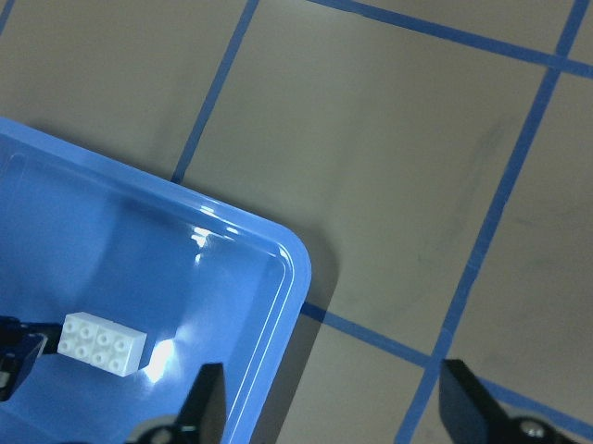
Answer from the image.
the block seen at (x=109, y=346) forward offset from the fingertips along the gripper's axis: 173 mm.
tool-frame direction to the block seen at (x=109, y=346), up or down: Down.
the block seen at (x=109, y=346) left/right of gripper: Left.
